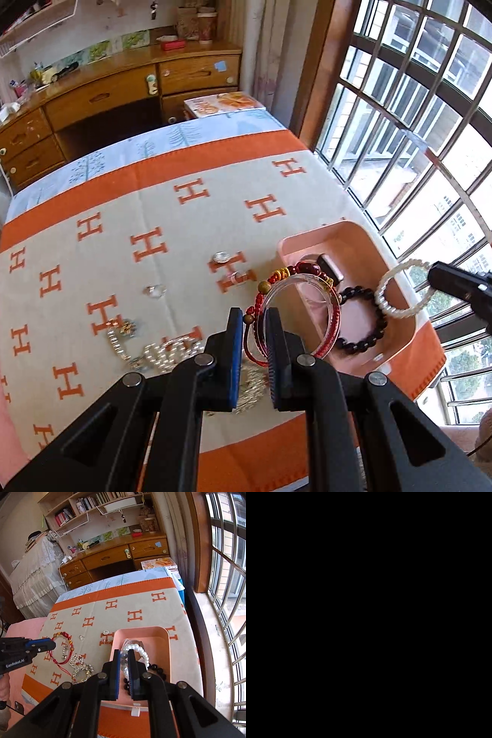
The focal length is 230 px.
The distance between the lens and the spot at column 127, row 381 is 6.2 cm.
Depth-wise, the spot at column 410, row 171 exceeds the spot at column 414, row 380 by 132.4 cm.
Between the spot at column 99, row 220 and the spot at column 93, row 297, the one that lies farther from the camera is the spot at column 99, row 220.
